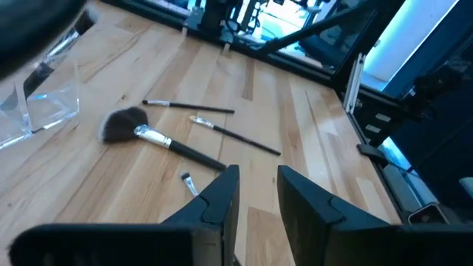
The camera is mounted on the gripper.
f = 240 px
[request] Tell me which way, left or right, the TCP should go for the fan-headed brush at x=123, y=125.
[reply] Left.
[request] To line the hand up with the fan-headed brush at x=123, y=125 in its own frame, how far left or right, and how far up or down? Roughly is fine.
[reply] Left: 14cm and down: 3cm.
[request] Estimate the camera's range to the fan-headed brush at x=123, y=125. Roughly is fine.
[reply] Approximately 28cm.
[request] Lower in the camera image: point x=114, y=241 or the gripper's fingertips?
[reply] Point x=114, y=241.
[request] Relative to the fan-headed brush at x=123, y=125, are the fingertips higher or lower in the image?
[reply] Lower.
